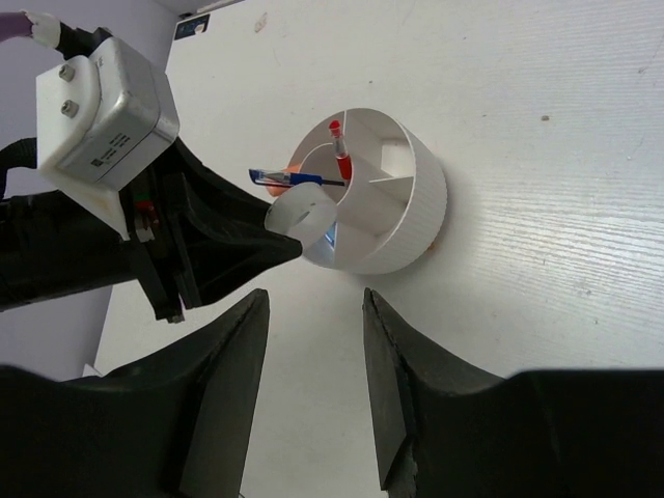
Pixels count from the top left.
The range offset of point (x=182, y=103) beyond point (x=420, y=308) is 33.6 centimetres.
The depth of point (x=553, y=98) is 35.8 centimetres.
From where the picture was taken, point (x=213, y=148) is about 65.6 centimetres away.
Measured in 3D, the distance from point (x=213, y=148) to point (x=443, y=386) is 65.7 centimetres.
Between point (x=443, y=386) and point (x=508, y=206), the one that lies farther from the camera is point (x=508, y=206).
